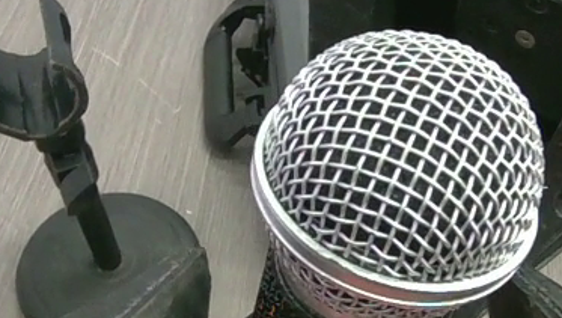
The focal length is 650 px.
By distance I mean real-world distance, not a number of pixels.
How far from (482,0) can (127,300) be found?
11.3 centimetres

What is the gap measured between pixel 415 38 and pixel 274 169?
0.109 feet

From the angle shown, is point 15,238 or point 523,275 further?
point 15,238

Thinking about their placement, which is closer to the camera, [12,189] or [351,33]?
[351,33]

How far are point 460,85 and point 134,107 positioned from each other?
1.469ft

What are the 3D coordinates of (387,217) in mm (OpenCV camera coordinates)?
(17, 9, 100)

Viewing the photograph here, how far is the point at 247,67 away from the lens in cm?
51.0

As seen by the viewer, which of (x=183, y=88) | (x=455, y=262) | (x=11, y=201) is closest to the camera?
(x=455, y=262)

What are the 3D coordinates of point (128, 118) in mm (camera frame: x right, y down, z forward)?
(-115, -31, 521)

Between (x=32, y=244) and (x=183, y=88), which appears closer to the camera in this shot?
(x=32, y=244)

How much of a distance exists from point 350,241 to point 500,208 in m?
0.026

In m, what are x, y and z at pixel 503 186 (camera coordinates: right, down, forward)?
(0.036, 0.004, 0.103)

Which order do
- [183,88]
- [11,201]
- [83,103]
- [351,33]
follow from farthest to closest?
[183,88], [11,201], [83,103], [351,33]

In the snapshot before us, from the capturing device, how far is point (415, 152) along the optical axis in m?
0.100

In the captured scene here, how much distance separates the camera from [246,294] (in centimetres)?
43.8

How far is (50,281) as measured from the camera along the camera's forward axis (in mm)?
417

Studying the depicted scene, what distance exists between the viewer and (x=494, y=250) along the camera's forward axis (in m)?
0.105

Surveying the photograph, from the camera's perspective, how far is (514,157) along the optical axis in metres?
0.105

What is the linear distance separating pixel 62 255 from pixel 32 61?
18.6cm

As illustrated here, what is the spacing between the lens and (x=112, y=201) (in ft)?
1.496

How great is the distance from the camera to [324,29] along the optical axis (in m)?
0.187

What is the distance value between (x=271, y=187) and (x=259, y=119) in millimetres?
351

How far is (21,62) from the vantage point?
0.273m
